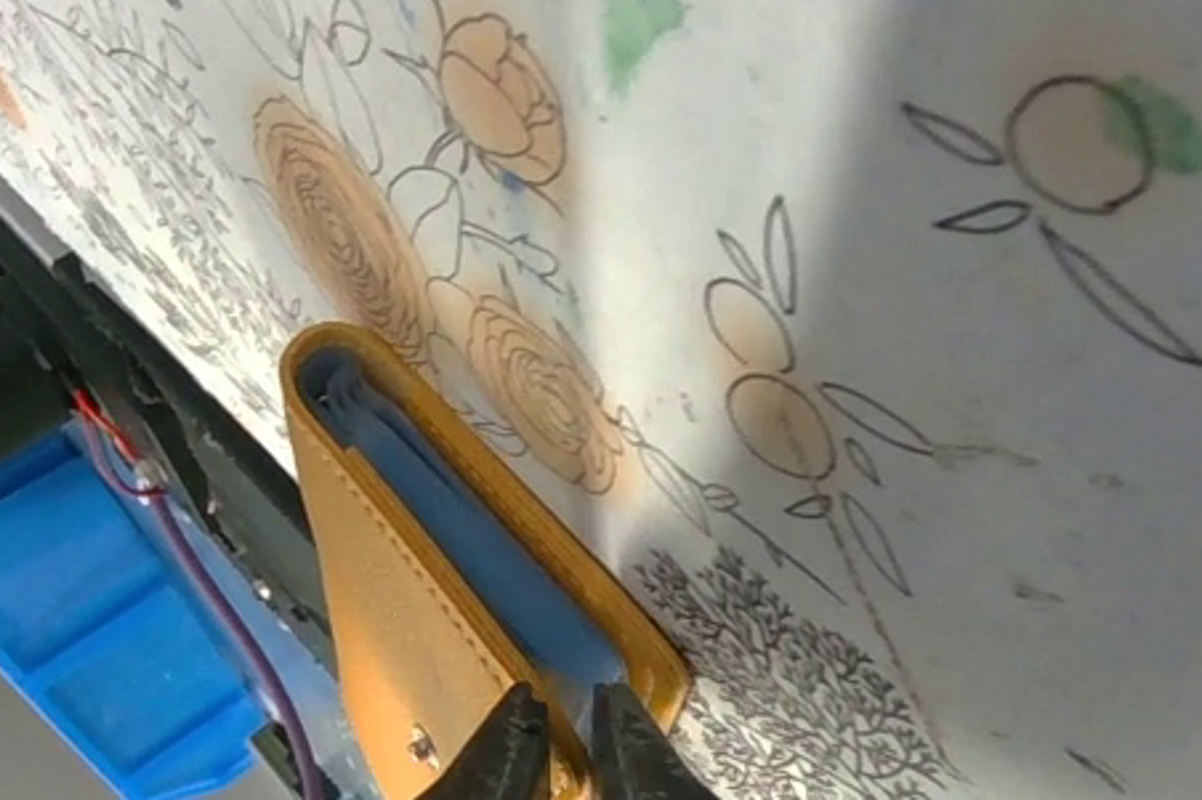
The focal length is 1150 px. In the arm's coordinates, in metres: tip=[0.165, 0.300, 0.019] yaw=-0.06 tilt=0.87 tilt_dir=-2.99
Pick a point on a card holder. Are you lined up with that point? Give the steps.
Card holder: at (477, 604)
Spot straight below the gripper: (581, 691)
Offset right in the picture ≈ -0.018 m
Offset up in the picture ≈ 0.003 m
Picture right, in the arm's axes = (cos(yaw), sin(yaw)) = (cos(-0.06), sin(-0.06)) = (0.998, -0.060)
Picture up, in the arm's axes = (-sin(yaw), cos(yaw)) = (0.060, 0.998)
Move = offset right · picture right + offset up · picture up = -0.018 · (0.998, -0.060) + 0.003 · (0.060, 0.998) = (-0.018, 0.004) m
Goal = tip + move = (0.165, 0.300) + (-0.018, 0.004) = (0.147, 0.304) m
Distance to move = √((-0.018)² + 0.004²) = 0.018 m
Lined up (within 0.02 m)? 0.018 < 0.02, so yes
